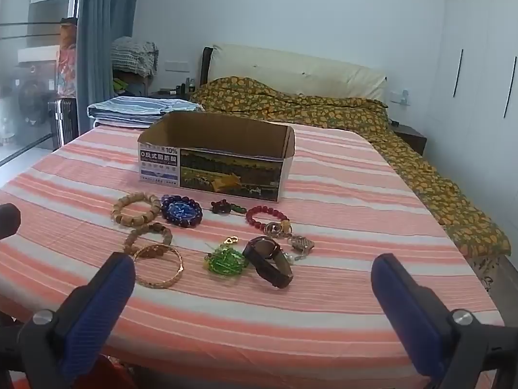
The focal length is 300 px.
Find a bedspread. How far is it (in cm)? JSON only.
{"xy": [470, 229], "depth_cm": 102.8}
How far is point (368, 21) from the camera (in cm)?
247.3
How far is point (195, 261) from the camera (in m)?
0.373
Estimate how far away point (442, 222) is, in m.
1.078
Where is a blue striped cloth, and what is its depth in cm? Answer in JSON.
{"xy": [118, 111], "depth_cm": 83.2}
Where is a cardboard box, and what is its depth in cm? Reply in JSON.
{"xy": [226, 154], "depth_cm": 51.5}
